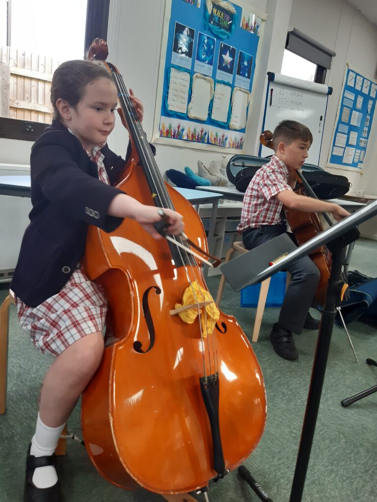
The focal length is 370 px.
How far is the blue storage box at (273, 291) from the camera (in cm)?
227.0
